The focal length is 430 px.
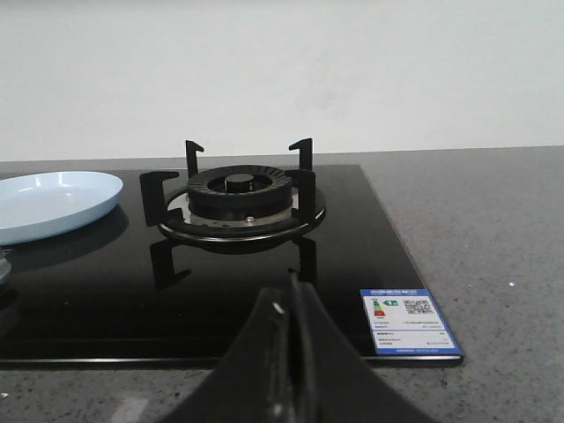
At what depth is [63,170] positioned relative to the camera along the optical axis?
675 mm

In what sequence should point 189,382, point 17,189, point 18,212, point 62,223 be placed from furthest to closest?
point 17,189 > point 18,212 > point 62,223 > point 189,382

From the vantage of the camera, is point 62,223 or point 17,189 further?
point 17,189

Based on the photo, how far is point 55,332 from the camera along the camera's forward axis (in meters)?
0.272

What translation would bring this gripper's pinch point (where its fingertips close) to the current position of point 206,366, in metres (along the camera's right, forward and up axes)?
(-0.043, 0.126, -0.060)

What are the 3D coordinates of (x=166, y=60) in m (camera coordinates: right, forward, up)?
(-0.175, 0.679, 0.219)

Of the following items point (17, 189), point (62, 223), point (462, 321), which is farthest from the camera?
point (17, 189)

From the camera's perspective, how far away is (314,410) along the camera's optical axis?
6.4 cm

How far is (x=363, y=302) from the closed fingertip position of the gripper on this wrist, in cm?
18.2

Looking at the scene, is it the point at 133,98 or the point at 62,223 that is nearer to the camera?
the point at 62,223

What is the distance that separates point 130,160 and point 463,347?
60.4 cm

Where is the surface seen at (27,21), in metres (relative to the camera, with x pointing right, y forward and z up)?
(-0.380, 0.661, 0.272)

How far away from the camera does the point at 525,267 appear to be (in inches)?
13.37

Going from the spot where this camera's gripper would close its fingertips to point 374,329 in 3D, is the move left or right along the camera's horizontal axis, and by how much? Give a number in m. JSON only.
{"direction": "right", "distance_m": 0.054}

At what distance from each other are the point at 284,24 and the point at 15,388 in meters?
0.580

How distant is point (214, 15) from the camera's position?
654 mm

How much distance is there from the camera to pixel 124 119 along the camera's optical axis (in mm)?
715

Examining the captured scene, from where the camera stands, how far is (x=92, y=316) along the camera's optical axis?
0.286 m

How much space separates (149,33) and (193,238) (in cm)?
42.0

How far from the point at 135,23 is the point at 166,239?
0.418 meters

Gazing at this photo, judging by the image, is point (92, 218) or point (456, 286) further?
point (92, 218)

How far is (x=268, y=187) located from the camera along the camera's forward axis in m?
0.432

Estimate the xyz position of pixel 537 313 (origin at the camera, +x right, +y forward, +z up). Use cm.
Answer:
(16.6, 28.2, -7.2)

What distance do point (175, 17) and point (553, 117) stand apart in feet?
2.021

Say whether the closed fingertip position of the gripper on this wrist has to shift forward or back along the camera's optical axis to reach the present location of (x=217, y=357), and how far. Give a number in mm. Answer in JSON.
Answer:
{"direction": "forward", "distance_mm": 128}

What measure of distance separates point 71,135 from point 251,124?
0.299 m

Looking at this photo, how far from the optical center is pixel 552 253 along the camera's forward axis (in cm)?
36.1
